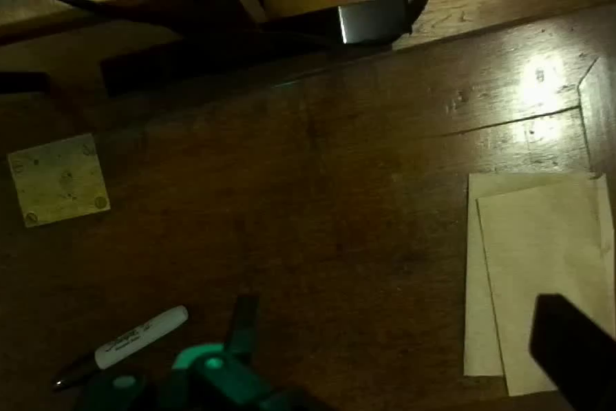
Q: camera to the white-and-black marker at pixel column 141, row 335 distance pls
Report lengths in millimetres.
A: Roughly 424mm from the viewpoint.
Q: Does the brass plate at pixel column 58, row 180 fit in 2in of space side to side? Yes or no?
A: no
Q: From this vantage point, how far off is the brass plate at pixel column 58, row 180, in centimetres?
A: It's about 41.7cm away.
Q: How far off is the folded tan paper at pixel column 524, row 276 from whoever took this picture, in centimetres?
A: It's about 39.9cm away.
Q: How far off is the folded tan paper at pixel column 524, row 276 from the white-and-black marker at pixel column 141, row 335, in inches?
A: That's roughly 12.5in.
